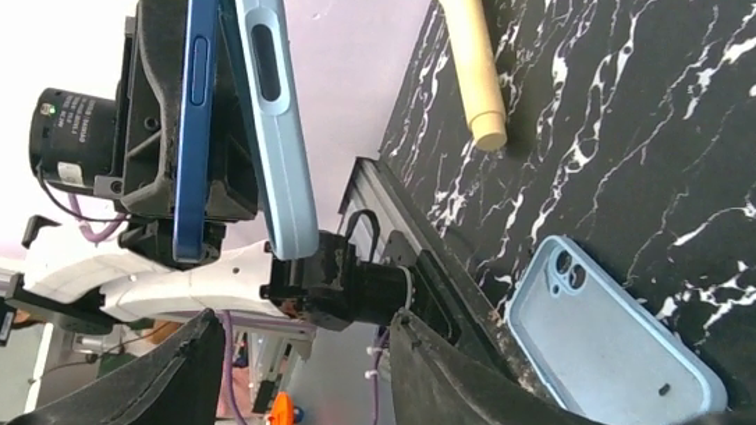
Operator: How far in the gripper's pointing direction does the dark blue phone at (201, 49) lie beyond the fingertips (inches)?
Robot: 1.8 in.
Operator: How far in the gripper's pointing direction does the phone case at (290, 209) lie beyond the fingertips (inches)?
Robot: 0.8 in.
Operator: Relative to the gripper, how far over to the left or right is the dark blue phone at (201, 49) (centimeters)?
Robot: Left: 2.6 cm.
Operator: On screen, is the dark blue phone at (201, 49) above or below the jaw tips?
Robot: Above.
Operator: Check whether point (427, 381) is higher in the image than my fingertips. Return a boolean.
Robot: False.
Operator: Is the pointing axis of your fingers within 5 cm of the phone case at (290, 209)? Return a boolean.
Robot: True
